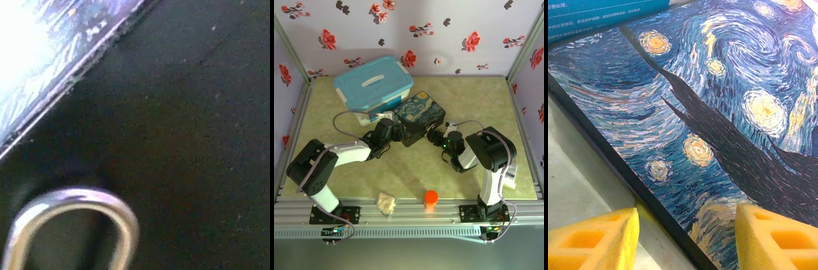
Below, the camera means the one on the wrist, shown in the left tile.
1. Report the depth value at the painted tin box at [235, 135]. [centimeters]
8.4 cm
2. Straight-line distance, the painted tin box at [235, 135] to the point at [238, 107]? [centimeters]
0.6 cm
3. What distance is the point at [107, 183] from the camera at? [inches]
3.1 in
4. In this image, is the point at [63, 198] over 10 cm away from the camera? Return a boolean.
False
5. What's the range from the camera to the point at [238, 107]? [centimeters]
8.1 cm
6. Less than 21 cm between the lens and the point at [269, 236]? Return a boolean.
True
